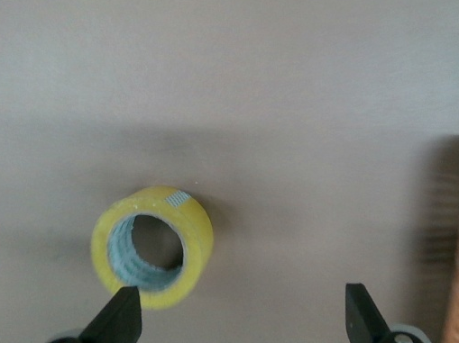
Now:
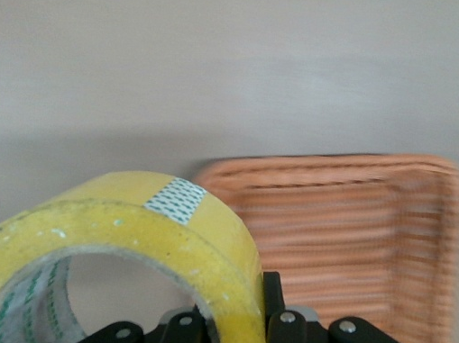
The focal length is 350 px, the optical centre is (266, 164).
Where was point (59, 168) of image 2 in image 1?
[326, 131]
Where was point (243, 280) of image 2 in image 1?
moved
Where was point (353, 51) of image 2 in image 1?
out of view
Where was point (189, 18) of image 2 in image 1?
out of view
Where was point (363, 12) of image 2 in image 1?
out of view
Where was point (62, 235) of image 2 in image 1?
moved
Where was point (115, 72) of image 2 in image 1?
[399, 38]
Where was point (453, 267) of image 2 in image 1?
out of view
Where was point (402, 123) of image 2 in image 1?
out of view
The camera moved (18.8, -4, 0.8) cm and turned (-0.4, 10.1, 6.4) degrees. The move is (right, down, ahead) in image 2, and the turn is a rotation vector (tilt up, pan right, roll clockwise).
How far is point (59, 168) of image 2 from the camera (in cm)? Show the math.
Match in image 1: (326, 131)
Lens distortion: small
Corrected for the turn = (326, 131) rotated by (0.4, -10.1, -6.4) degrees = (260, 126)
Parallax in x = 260 - 59 = 201 px
Pixels from centre = 260 - 266 = -6 px
Depth = (focal length · move right - pixels from centre · move ahead) / parallax = (350 · 18.8 - (-6) · 0.8) / 201 = (6580 - (-4.8)) / 201 = 6584.8 / 201 = 32.8 cm
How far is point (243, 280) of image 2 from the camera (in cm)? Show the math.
Match in image 1: it moved, so can't triangulate
Depth ≈ 10.8 cm
